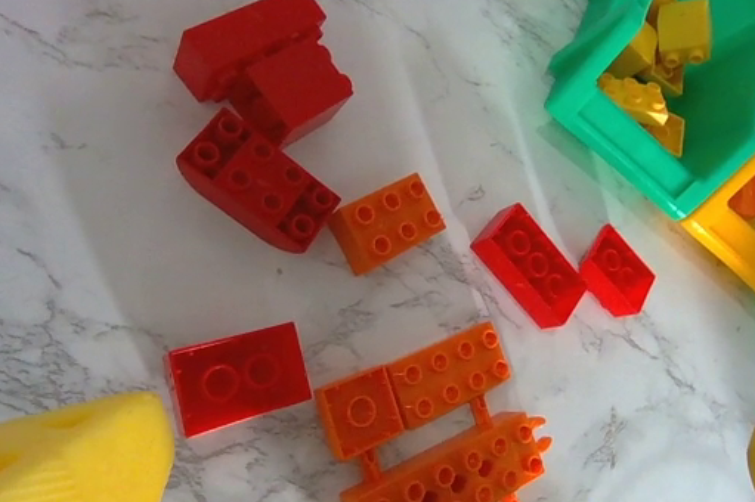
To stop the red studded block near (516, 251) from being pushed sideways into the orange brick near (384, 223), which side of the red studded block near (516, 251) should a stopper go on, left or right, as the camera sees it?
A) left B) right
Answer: A
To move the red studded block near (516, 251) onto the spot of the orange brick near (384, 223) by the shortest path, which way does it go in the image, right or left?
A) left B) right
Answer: A
